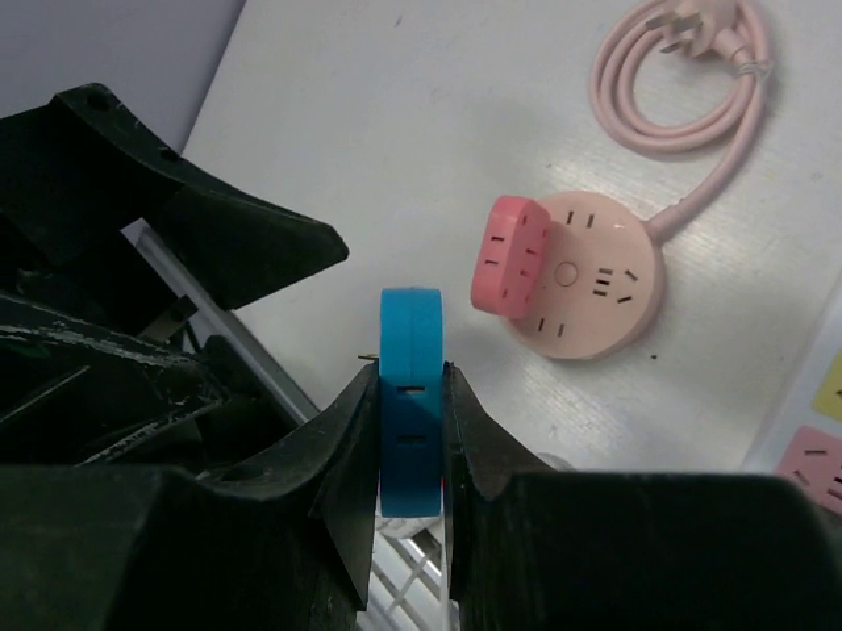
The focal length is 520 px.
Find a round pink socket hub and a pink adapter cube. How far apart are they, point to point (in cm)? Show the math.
Round pink socket hub: pixel (597, 292), depth ≈ 29.4 cm
Pink adapter cube: pixel (509, 262), depth ≈ 26.9 cm
Gap in the image plane ≈ 5.6 cm
Depth gap = 29.4 − 26.9 = 2.5 cm
Total distance = √(gap in the image plane² + depth gap²) = √(5.6² + 2.5²) = 6.1 cm
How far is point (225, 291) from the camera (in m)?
0.215
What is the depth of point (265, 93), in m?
0.515
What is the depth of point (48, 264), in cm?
18.0
